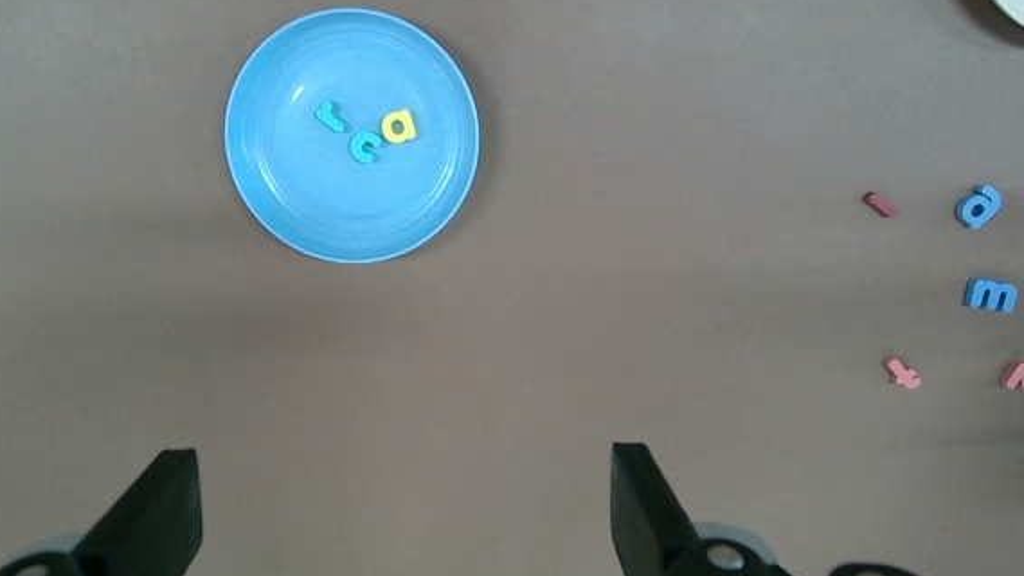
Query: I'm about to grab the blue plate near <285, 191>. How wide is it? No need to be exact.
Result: approximately 20 cm
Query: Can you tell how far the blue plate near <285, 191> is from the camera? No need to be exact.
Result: approximately 56 cm
